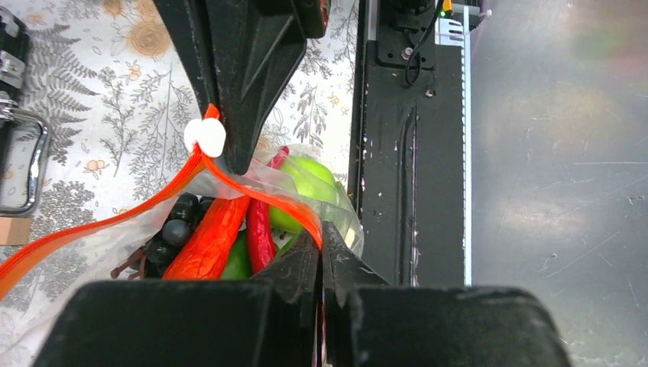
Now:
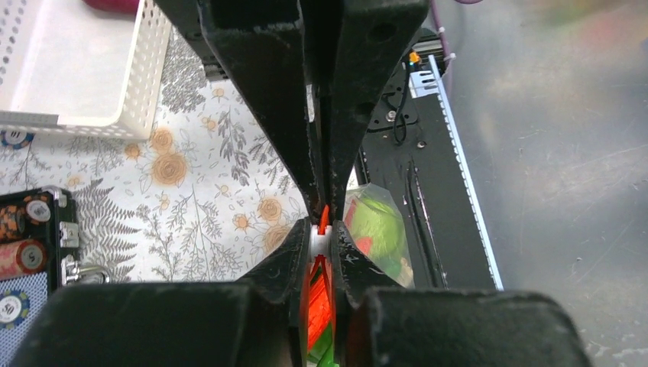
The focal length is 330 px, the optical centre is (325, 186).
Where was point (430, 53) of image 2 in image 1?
[466, 5]
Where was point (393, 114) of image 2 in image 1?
[409, 51]
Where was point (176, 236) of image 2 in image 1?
[138, 113]
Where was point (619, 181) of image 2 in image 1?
[616, 191]
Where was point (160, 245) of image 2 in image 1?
[116, 116]
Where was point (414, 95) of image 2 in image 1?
[437, 42]
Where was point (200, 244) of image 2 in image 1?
[162, 128]
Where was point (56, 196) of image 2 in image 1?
[5, 21]
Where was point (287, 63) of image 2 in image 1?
moved
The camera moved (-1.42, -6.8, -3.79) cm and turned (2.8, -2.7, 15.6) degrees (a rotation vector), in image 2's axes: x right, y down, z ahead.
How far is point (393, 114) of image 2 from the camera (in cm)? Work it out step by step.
Match in image 1: (409, 51)
Lens distortion: small
Without the rotation = (409, 51) rotated by (-2.8, 2.7, -15.6) degrees = (387, 49)
Shift in y = 49 - 114 = -65 px
Pixels from centre = 49 - 186 = -137 px
Depth = (focal length × move down - pixels from centre × move ahead) / shift = (330 × (-6.8) - (-137) × (-3.79)) / (-65) = (-2244 - 519.23) / (-65) = -2763.23 / (-65) = 42.5 cm
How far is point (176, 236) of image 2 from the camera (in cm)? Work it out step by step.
Match in image 1: (138, 113)
Lens distortion: small
Without the rotation = (138, 113) rotated by (-2.8, 2.7, -15.6) degrees = (149, 180)
Shift in y = 180 - 236 = -56 px
Pixels from centre = 180 - 186 = -6 px
Depth = (focal length × move down - pixels from centre × move ahead) / shift = (330 × (-6.8) - (-6) × (-3.79)) / (-56) = (-2244 - 22.74) / (-56) = -2266.74 / (-56) = 40.5 cm
